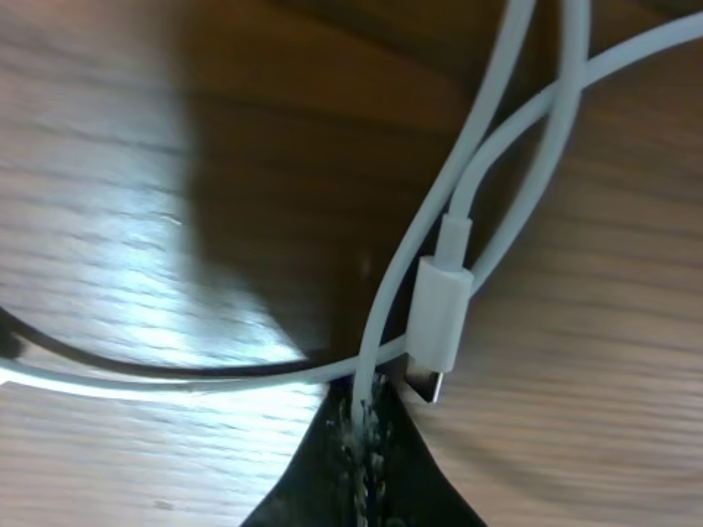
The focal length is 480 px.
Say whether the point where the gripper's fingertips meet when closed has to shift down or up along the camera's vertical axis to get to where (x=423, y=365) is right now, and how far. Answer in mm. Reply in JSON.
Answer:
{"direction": "up", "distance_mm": 17}

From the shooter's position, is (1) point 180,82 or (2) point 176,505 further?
(2) point 176,505

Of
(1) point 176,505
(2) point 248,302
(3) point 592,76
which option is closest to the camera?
(3) point 592,76

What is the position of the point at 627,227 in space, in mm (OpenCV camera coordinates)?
(47, -6, 81)

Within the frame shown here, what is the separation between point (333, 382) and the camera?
93mm

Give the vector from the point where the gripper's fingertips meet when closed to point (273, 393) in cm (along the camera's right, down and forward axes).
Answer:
(-1.5, -0.8, 0.1)

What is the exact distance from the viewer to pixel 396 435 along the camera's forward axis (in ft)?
0.24

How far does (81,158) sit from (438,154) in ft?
0.18

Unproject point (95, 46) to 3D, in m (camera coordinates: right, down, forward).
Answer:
(-0.035, -0.030, 0.064)

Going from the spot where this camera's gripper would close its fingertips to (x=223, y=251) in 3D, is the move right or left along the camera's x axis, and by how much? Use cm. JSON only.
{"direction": "left", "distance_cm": 2.1}

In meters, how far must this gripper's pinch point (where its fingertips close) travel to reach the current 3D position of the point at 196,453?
0.04

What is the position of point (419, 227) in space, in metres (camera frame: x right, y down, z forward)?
(0.011, -0.006, 0.074)

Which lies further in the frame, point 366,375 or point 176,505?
point 176,505

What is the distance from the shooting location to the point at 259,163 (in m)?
0.07

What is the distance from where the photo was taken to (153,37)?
0.210 feet

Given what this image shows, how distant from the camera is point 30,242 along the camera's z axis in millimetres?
77

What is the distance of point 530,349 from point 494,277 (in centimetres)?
2.0

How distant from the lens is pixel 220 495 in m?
0.11

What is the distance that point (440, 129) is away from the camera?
7.1 centimetres

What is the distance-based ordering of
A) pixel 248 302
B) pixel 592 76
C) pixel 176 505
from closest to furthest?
pixel 592 76 → pixel 248 302 → pixel 176 505

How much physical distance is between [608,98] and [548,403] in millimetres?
62

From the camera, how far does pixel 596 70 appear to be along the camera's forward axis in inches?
2.54

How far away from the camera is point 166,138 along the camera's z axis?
7.0 cm

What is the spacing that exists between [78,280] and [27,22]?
40 millimetres

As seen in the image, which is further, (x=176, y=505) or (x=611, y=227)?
(x=176, y=505)

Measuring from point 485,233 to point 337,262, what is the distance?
0.03m

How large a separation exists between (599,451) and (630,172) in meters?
0.07
